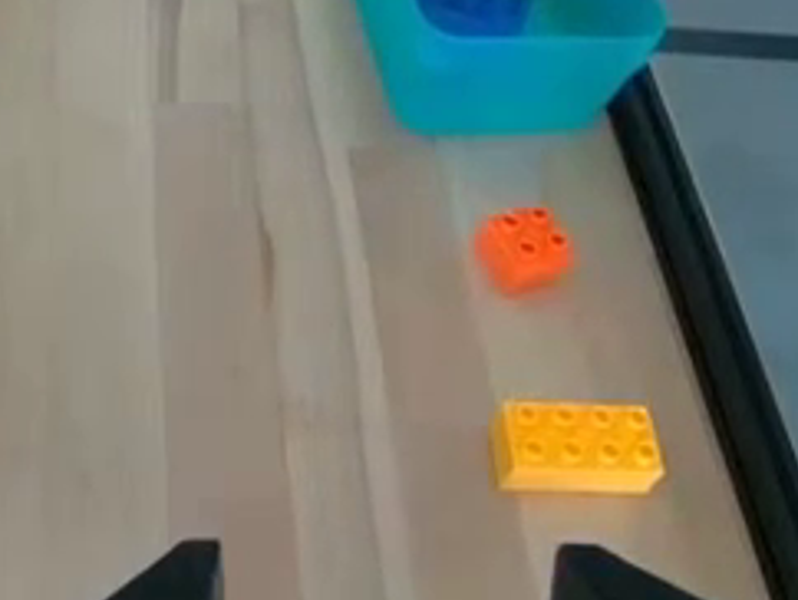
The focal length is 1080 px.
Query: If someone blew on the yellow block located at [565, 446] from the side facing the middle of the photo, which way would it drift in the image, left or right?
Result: right
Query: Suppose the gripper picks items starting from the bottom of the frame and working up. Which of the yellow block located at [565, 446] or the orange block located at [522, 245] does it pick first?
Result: the yellow block
